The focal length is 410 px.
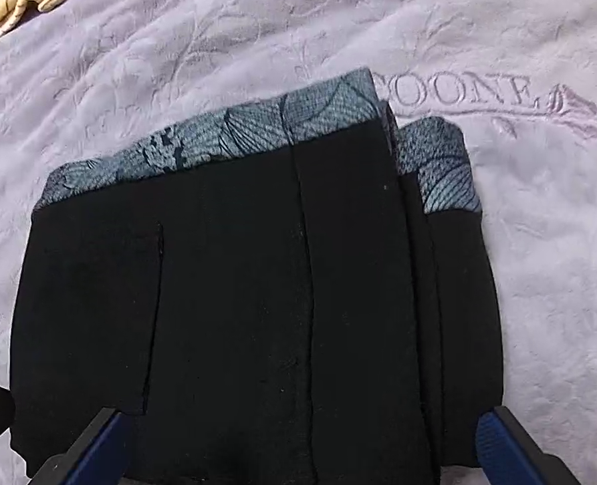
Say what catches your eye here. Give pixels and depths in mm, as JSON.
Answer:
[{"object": "folded black pants", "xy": [247, 320], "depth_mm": 156}]

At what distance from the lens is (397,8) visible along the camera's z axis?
0.840ft

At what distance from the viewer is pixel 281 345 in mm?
148

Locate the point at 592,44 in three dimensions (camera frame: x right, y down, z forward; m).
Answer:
(0.218, -0.158, 0.224)

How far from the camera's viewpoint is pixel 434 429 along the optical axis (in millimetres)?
127

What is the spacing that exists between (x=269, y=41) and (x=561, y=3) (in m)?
0.231

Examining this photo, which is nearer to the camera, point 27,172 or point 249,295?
point 249,295

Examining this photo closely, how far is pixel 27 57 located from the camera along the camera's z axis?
0.364 metres

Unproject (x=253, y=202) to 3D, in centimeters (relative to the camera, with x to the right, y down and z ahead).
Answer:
(-2.0, -1.8, 17.6)

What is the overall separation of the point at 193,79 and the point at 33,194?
174 mm

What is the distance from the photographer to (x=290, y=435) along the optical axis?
134 mm

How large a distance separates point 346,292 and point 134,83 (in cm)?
25.5

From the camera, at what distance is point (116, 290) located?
0.620 ft

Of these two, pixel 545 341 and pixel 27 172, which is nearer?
pixel 545 341

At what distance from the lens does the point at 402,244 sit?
0.489 ft

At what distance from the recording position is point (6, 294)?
0.281 metres

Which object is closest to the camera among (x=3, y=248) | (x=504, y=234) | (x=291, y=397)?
(x=291, y=397)

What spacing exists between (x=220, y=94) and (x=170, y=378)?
197mm
